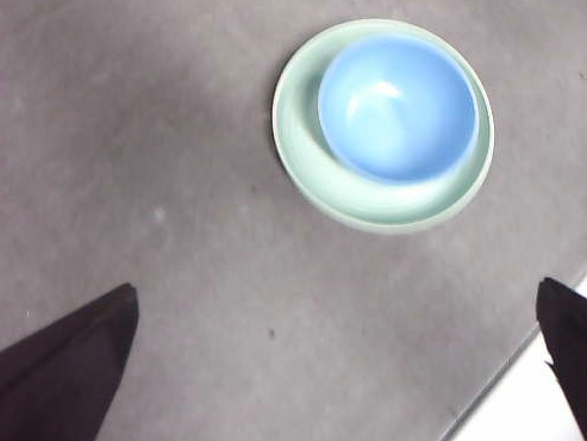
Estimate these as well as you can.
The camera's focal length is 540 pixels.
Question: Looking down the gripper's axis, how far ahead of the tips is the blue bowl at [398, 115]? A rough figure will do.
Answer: Around 38 cm

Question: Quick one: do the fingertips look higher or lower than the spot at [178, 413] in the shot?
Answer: Higher

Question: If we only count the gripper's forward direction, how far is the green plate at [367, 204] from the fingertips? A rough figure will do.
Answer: Around 32 cm

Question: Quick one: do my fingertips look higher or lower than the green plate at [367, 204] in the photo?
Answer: Lower

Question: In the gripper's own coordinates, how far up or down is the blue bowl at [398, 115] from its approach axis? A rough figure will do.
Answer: 6 cm down

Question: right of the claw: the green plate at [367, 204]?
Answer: Yep

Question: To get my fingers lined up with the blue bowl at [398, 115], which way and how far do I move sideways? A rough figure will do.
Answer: 5 cm to the right

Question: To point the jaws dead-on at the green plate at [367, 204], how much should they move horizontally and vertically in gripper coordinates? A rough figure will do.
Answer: 2 cm to the right; 13 cm down

